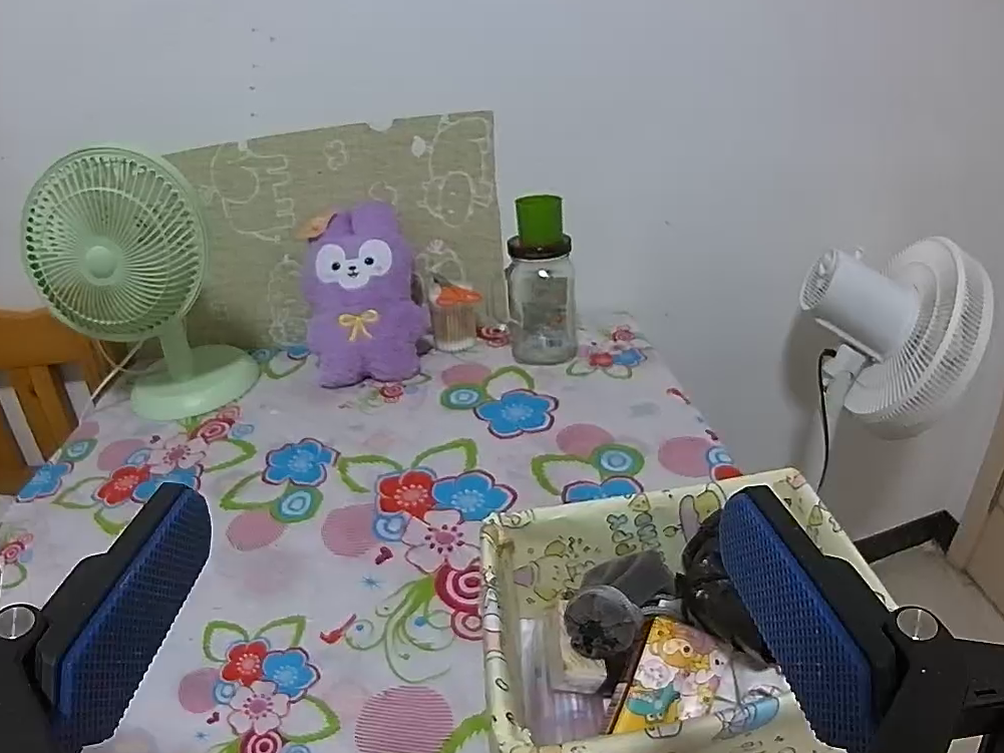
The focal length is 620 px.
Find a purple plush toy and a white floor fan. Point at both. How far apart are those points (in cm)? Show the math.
Purple plush toy: pixel (365, 326), depth ≈ 69.2 cm
White floor fan: pixel (911, 326), depth ≈ 65.5 cm
Gap in the image plane ≈ 69.6 cm
Depth gap = 69.2 − 65.5 = 3.7 cm
Distance = √(gap in the image plane² + depth gap²) = √(69.6² + 3.7²) = 69.7 cm
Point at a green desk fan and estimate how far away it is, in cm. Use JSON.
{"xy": [114, 231], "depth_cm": 54.1}
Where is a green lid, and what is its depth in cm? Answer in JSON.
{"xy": [544, 209], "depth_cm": 65.8}
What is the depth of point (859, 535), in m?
1.09
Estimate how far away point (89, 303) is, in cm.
56.5
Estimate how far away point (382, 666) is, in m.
0.34
